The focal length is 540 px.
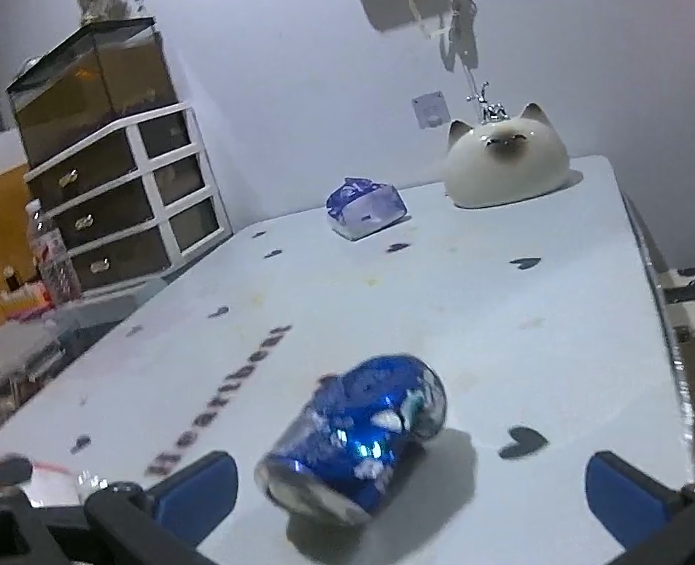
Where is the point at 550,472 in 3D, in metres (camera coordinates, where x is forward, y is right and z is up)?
(0.249, 0.102, -0.096)

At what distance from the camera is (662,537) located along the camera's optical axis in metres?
0.064

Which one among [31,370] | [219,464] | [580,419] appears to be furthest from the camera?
[31,370]

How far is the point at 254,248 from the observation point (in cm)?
91.1

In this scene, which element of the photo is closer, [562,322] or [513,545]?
[513,545]

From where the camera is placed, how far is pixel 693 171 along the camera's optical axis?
2.445 ft

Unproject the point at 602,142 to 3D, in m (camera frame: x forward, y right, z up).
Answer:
(0.793, 0.406, 0.235)

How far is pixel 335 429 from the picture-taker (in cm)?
25.6

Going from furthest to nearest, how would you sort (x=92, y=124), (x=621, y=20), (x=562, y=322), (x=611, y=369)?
(x=92, y=124) > (x=621, y=20) > (x=562, y=322) > (x=611, y=369)

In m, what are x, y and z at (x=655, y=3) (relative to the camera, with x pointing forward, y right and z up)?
(0.664, 0.457, 0.448)

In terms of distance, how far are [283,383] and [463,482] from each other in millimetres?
204

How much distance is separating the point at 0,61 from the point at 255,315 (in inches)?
48.01

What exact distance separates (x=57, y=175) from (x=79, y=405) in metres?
0.597

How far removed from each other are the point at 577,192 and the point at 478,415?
45.1 centimetres

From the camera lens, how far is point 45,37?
3.599 feet

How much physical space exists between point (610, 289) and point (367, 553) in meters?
0.288

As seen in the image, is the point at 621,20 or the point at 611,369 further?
the point at 621,20

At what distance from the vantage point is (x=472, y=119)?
2.837 feet

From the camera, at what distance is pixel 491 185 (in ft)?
2.250

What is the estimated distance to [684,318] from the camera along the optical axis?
0.675 metres

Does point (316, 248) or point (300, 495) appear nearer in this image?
point (300, 495)

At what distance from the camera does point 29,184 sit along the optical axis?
3.213ft

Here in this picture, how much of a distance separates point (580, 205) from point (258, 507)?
0.500m
